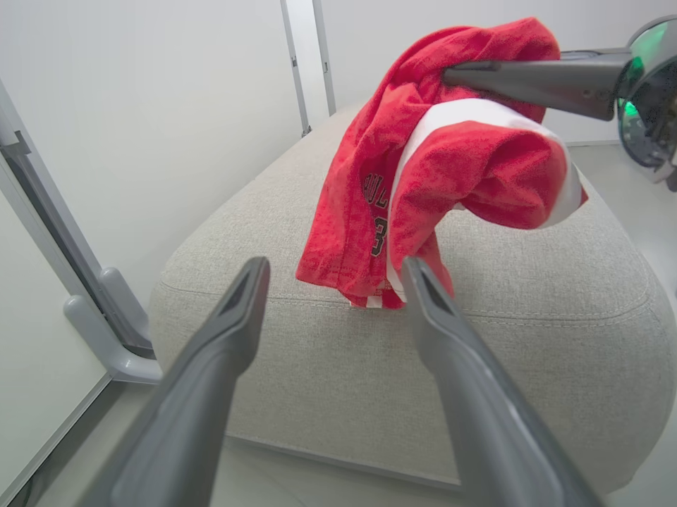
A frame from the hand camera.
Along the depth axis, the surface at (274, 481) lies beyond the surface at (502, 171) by fifteen inches.
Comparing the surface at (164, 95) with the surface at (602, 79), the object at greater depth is the surface at (164, 95).
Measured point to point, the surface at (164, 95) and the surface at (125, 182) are nine inches apart.
